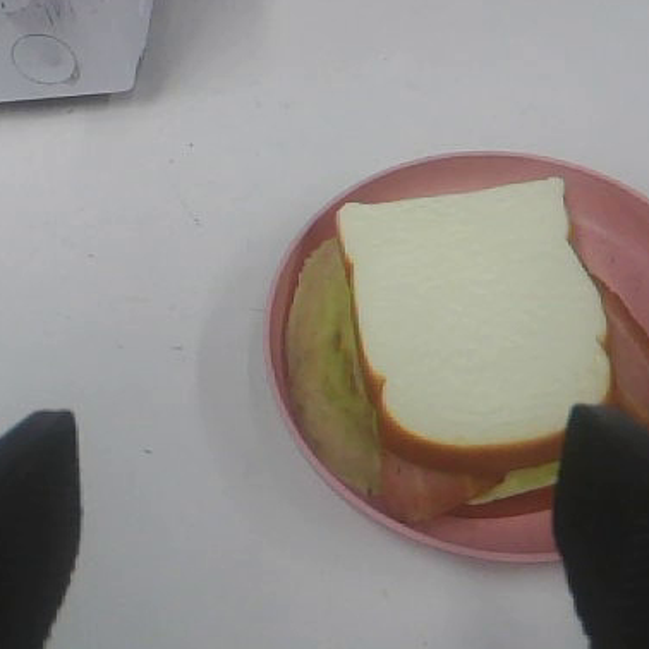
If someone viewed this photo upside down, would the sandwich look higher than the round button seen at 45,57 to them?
yes
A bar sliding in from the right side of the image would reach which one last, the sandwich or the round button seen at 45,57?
the round button
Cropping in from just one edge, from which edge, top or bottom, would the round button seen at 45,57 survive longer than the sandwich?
bottom
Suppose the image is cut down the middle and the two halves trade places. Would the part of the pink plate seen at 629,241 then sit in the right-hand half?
no
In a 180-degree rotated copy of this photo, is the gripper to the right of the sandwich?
yes
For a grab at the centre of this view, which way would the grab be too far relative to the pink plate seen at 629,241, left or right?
left
